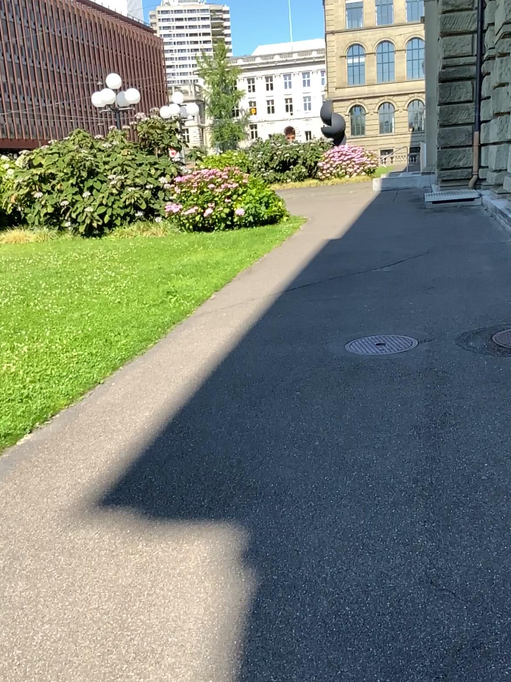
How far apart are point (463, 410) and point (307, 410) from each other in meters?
0.88

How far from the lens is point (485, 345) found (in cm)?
489

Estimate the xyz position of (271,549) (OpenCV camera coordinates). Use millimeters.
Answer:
(62, 810, 2689)

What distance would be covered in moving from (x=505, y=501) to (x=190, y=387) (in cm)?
233

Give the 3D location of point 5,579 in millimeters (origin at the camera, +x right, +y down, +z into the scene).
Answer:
(-956, 910, 2663)

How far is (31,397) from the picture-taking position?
4.54m

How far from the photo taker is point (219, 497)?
124 inches

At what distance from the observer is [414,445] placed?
3.47 metres

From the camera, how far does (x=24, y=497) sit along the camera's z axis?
3293 millimetres

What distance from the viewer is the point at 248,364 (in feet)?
16.3

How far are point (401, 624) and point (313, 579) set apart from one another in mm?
381

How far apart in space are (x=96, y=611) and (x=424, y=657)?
111cm

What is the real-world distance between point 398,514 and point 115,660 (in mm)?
1258

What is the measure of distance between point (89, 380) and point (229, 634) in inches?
115

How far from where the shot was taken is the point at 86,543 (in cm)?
286

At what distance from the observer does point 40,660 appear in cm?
220

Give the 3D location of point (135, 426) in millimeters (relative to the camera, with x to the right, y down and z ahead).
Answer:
(-699, 498, 4039)

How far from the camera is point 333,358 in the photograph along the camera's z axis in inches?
195
